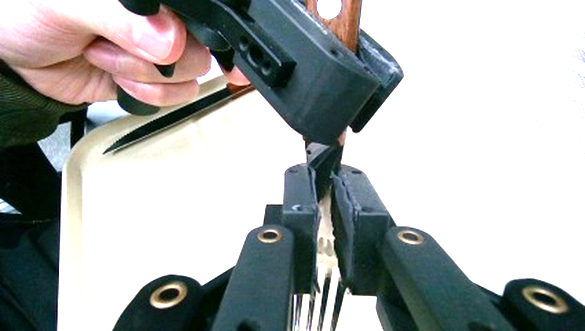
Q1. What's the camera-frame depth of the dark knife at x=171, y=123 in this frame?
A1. 9.4 inches

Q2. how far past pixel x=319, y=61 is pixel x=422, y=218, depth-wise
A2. 3.7 inches

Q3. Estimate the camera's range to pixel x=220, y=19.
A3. 3.3 inches

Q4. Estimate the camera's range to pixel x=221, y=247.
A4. 7.0 inches

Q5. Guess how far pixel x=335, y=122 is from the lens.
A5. 3.1 inches

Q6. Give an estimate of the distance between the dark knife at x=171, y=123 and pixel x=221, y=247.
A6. 4.5 inches

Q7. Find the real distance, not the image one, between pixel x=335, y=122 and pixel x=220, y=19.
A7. 1.7 inches

